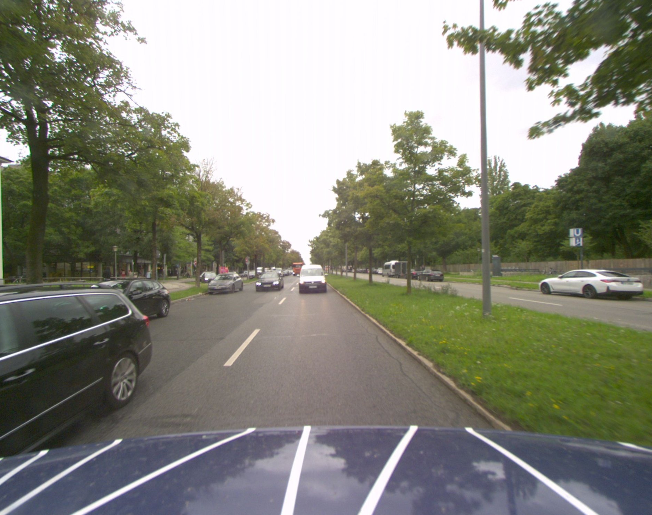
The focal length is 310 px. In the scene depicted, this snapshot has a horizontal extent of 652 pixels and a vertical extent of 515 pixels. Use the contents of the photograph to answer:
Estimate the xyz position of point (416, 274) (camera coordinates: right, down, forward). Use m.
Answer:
(11.83, 2.36, 42.97)

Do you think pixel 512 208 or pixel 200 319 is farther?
pixel 512 208

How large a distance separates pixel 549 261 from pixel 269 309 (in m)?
47.2

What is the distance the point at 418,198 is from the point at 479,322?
25.5 feet

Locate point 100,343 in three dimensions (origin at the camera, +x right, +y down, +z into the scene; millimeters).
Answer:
(-2466, 938, 3243)

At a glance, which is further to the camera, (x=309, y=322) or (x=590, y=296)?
(x=590, y=296)

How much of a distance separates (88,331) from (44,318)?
1.81 feet

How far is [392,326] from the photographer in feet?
24.8

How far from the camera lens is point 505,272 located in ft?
113

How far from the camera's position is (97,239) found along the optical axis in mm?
37755

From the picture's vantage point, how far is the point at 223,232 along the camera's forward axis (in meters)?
29.4

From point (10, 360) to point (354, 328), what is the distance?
7.14m

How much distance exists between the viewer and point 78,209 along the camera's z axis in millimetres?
37263

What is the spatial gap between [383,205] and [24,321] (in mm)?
11254

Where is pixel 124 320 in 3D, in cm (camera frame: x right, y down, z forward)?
(-264, 82, 392)

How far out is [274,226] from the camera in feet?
183

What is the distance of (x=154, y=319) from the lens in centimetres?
1116

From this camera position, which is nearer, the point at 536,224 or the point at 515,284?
the point at 515,284

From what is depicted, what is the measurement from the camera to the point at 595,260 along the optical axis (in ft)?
129

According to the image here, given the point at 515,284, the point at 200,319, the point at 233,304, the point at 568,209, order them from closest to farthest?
1. the point at 200,319
2. the point at 233,304
3. the point at 515,284
4. the point at 568,209

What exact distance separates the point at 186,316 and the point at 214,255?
69132 mm

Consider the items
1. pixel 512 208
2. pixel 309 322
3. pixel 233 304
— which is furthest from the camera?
pixel 512 208

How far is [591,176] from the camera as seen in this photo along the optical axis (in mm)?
40438
